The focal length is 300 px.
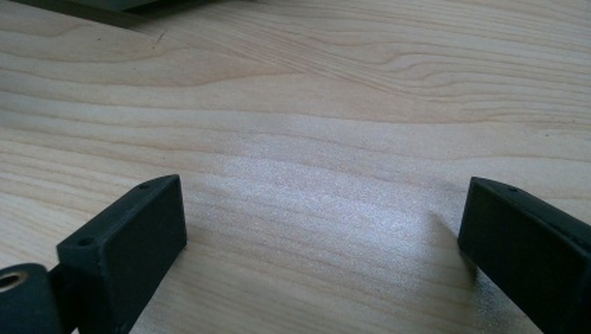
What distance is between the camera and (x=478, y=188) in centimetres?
6.1

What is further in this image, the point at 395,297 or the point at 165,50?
the point at 165,50

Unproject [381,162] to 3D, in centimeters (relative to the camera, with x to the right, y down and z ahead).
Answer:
(2.4, -0.1, 8.5)

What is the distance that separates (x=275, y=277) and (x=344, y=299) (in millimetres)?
17

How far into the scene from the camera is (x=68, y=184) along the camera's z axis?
0.267 feet

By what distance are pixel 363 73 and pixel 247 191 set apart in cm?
5.5

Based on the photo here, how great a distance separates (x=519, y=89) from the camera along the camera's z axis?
97mm

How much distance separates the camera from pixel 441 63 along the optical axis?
0.336 ft

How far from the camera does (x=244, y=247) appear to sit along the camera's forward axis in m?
0.074

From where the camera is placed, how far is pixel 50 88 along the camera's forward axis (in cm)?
9.7

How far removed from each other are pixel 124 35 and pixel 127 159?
0.174ft

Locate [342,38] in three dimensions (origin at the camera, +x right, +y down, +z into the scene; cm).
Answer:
(1.7, -4.6, 10.8)

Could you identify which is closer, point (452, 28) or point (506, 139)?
point (506, 139)

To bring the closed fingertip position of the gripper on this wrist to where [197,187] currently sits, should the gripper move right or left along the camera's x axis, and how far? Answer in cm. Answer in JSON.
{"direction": "left", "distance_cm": 3.5}

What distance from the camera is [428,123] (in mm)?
91

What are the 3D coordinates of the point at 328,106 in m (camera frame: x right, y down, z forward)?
(0.010, -0.019, 0.094)

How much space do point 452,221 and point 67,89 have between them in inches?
4.78

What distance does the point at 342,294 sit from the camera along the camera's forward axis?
69 mm

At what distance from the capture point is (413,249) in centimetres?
7.4

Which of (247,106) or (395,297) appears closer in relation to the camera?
(395,297)

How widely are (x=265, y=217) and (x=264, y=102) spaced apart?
0.037m

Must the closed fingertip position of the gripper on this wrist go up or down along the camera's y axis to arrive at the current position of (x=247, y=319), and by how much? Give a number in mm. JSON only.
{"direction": "down", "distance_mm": 27}

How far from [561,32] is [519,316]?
0.102 meters

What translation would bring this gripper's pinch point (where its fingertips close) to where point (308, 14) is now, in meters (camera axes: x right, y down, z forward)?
(-0.004, -0.064, 0.002)

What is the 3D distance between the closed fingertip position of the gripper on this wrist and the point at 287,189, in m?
0.033
